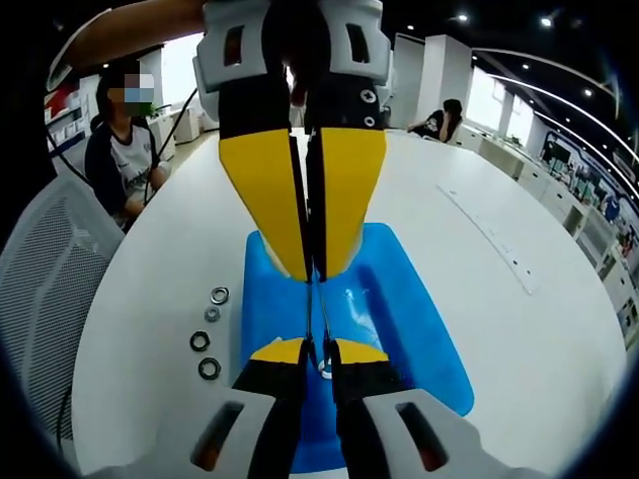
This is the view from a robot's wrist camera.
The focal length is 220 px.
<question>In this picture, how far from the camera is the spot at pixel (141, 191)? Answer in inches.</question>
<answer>24.7 in</answer>
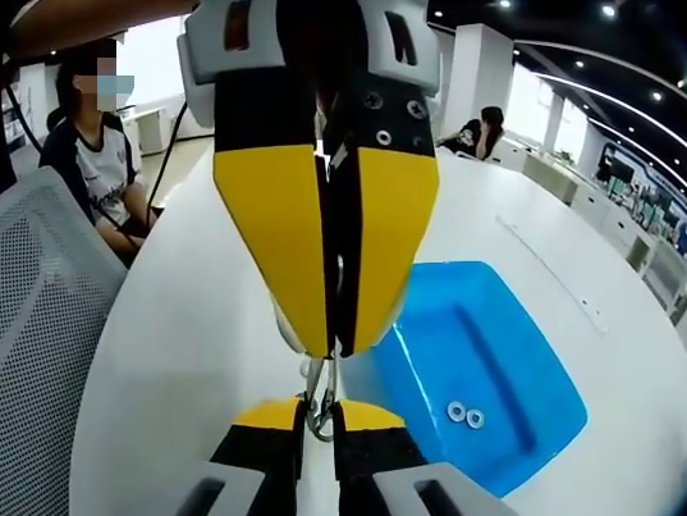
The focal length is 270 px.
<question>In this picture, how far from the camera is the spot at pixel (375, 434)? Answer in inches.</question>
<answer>2.8 in</answer>
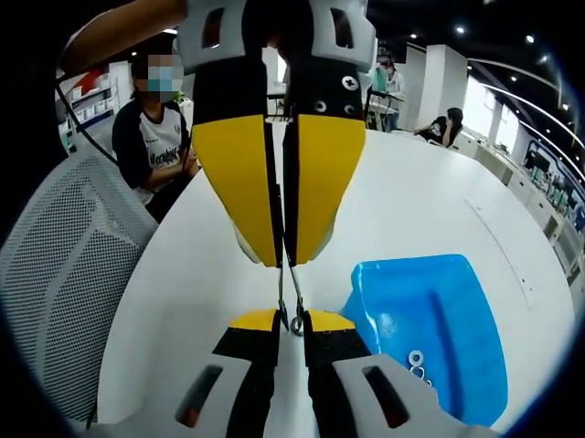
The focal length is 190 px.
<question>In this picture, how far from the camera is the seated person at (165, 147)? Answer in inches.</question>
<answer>23.9 in</answer>
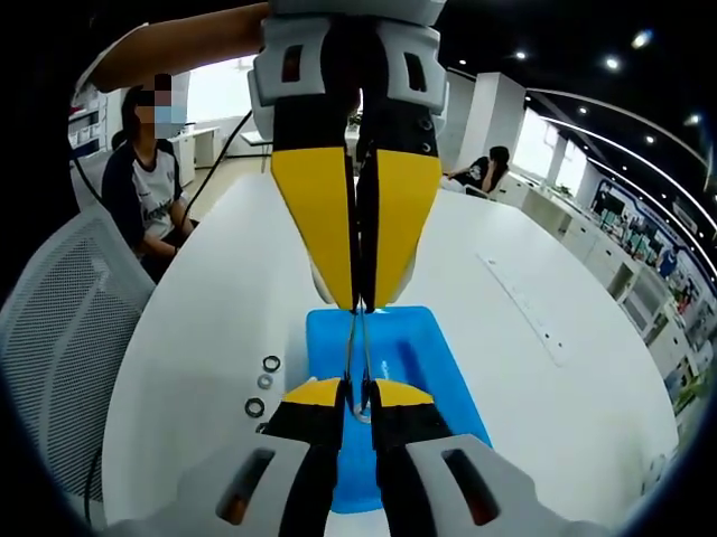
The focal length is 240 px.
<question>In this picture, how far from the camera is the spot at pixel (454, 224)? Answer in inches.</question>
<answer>22.3 in</answer>
